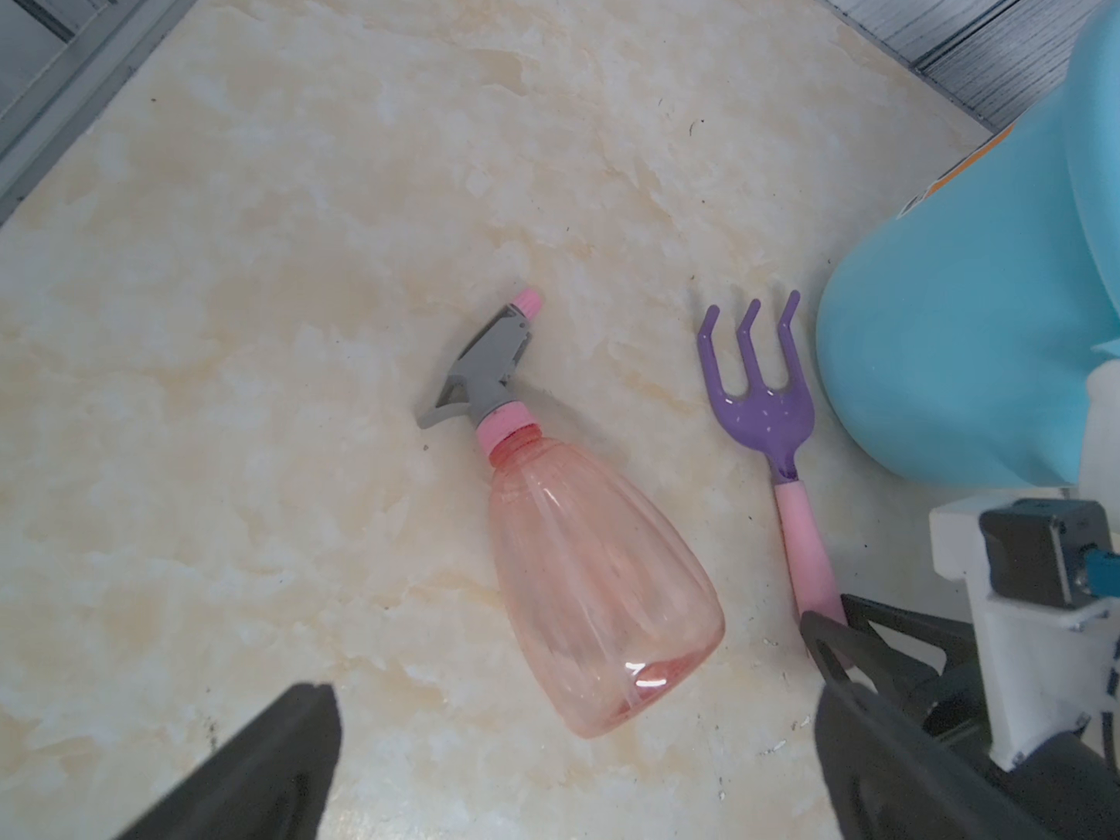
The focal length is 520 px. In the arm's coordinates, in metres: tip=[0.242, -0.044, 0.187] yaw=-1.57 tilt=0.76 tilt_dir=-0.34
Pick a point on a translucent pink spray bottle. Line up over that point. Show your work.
Translucent pink spray bottle: at (608, 590)
Spot straight below the gripper: (453, 595)
Offset right in the picture ≈ 0.051 m
Offset up in the picture ≈ 0.007 m
Picture right, in the arm's axes = (cos(yaw), sin(yaw)) = (cos(-1.57), sin(-1.57)) = (0.001, -1.000)
Picture up, in the arm's axes = (-sin(yaw), cos(yaw)) = (1.000, 0.001)
Move = offset right × picture right + offset up × picture up = 0.051 × (0.001, -1.000) + 0.007 × (1.000, 0.001) = (0.007, -0.051) m
Goal = tip + move = (0.242, -0.044) + (0.007, -0.051) = (0.249, -0.095) m
Distance to move = √(0.007² + (-0.051)²) = 0.051 m
Lined up already (within 0.02 m)? 0.051 ≥ 0.02, so no
